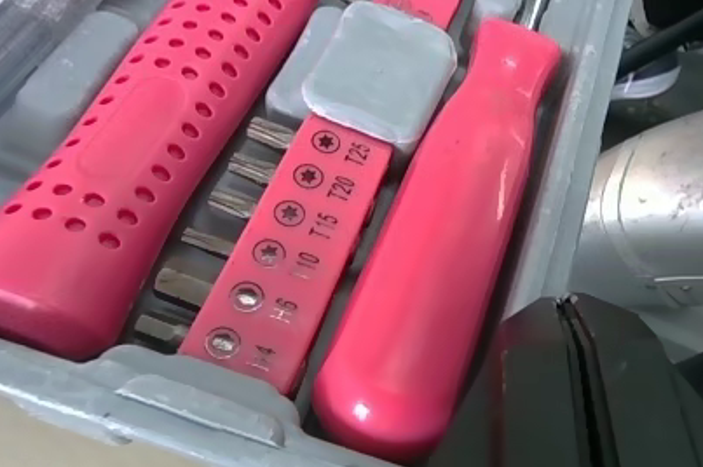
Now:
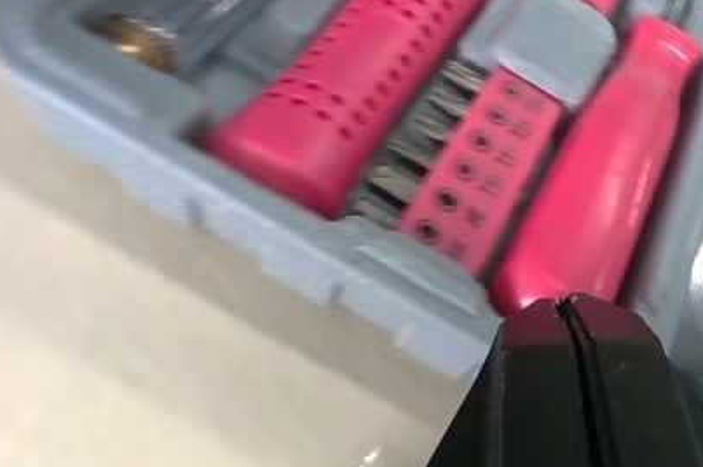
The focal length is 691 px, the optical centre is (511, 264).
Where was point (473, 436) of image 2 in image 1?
on the gripper
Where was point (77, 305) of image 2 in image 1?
out of view
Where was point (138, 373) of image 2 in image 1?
out of view
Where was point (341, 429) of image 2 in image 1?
out of view
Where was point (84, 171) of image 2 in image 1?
out of view
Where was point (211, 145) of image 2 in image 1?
out of view
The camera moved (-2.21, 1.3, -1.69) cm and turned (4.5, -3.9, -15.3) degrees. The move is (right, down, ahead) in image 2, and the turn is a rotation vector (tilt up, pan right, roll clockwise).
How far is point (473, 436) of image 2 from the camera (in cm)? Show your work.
Same point in image 1: it moves with the camera, so can't triangulate
Depth: about 6.7 cm
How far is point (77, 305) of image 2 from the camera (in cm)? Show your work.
Same point in image 1: out of view, so can't triangulate
Depth: about 10.4 cm
